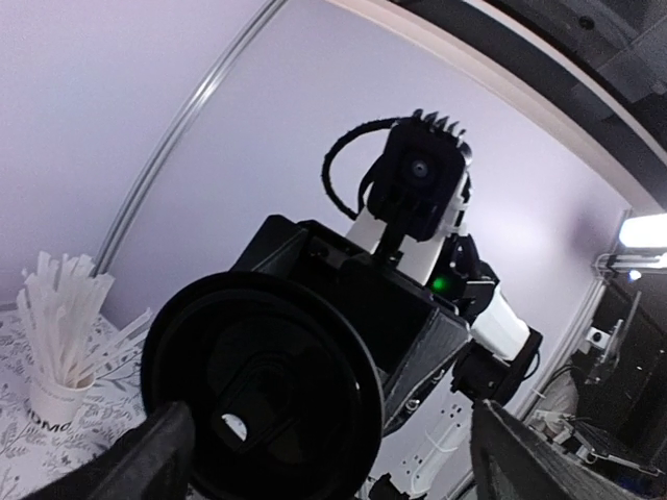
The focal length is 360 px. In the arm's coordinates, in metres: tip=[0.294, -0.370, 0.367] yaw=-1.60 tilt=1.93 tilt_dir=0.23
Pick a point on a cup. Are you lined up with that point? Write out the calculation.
Cup: at (56, 403)
Going straight down, the gripper lands at: (331, 424)
Error right in the picture ≈ -0.199 m
Error up in the picture ≈ 0.214 m
Picture right, in the arm's axes = (cos(yaw), sin(yaw)) = (cos(-1.60), sin(-1.60)) = (-0.029, -1.000)
Picture up, in the arm's axes = (-sin(yaw), cos(yaw)) = (1.000, -0.029)
Move = error right × picture right + error up × picture up = -0.199 × (-0.029, -1.000) + 0.214 × (1.000, -0.029) = (0.220, 0.193) m
New position = tip + move = (0.294, -0.370) + (0.220, 0.193) = (0.514, -0.177) m
Length of the move = √(0.220² + 0.193²) = 0.293 m
Lined up (within 0.02 m)? 0.293 ≥ 0.02, so no
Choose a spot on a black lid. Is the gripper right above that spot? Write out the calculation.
Black lid: at (274, 375)
Going straight down, the gripper lands at: (331, 424)
Error right in the picture ≈ -0.020 m
Error up in the picture ≈ 0.022 m
Picture right, in the arm's axes = (cos(yaw), sin(yaw)) = (cos(-1.60), sin(-1.60)) = (-0.029, -1.000)
Picture up, in the arm's axes = (-sin(yaw), cos(yaw)) = (1.000, -0.029)
Move = error right × picture right + error up × picture up = -0.020 × (-0.029, -1.000) + 0.022 × (1.000, -0.029) = (0.023, 0.019) m
New position = tip + move = (0.294, -0.370) + (0.023, 0.019) = (0.317, -0.351) m
Length of the move = √(0.023² + 0.019²) = 0.030 m
Lined up (within 0.02 m)? 0.030 ≥ 0.02, so no
